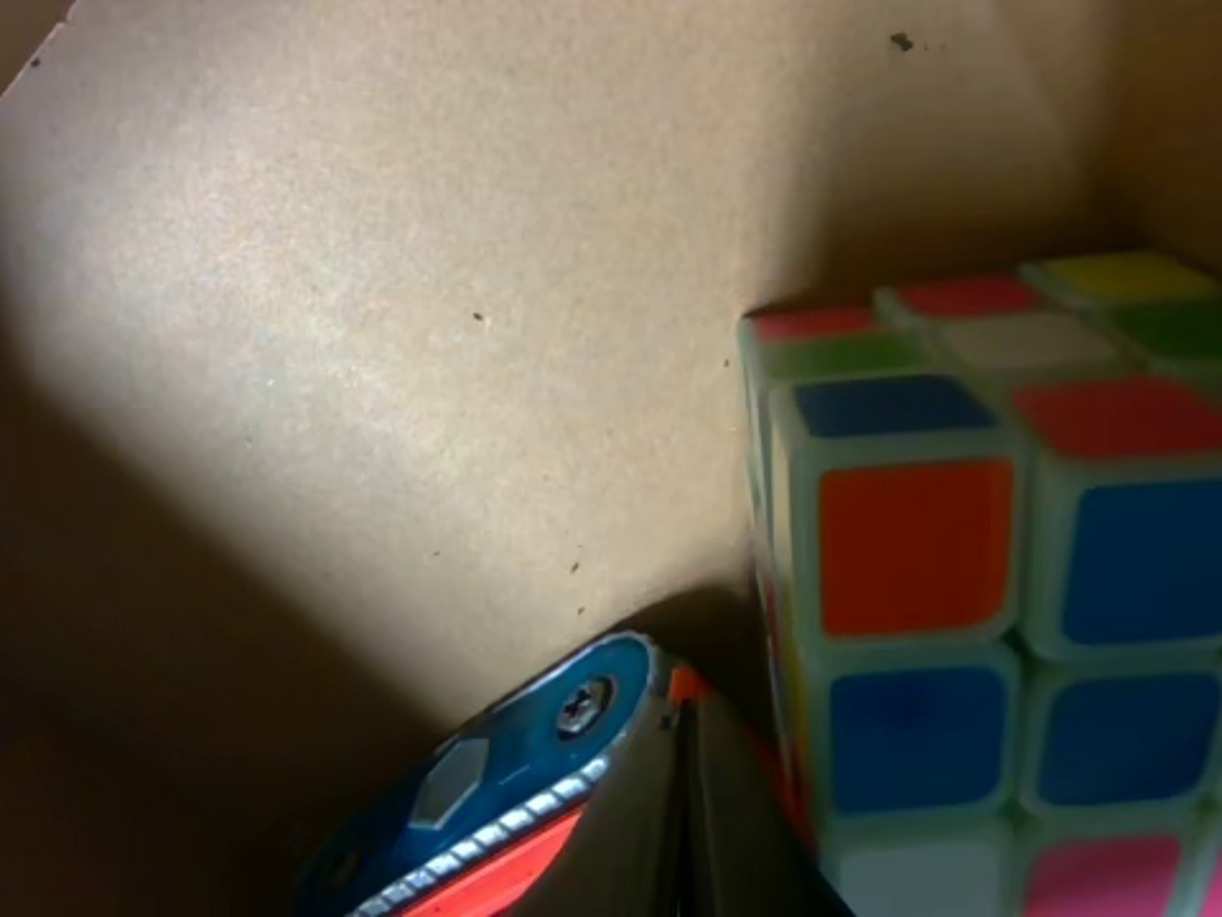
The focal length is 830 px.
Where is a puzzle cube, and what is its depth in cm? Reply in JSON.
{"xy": [1154, 475], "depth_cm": 6.4}
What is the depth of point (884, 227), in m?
0.11
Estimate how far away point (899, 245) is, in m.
0.11
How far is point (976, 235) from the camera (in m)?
0.11
